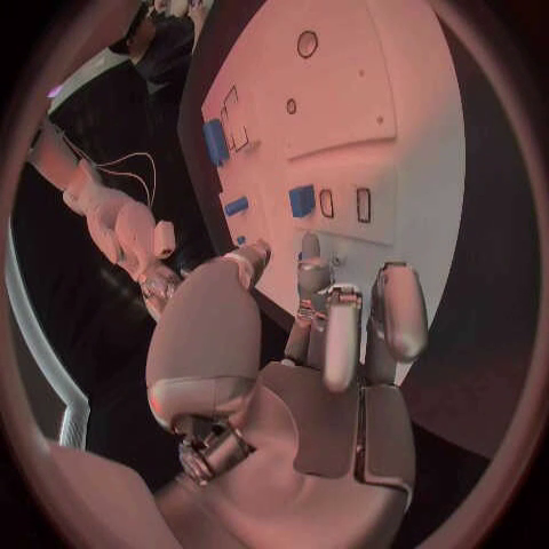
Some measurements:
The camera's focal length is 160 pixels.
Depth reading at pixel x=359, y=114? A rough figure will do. roughly 0.08 m
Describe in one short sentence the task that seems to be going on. A robot seems to be placing blue blocks onto matching outlines on a table.
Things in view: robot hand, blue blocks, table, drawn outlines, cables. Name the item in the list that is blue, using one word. Blocks
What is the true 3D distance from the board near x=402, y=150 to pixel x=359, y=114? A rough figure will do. roughly 0.04 m
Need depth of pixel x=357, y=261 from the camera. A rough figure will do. roughly 0.15 m
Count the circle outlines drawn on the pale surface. Two circles
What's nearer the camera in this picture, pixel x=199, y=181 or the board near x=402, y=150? the board near x=402, y=150
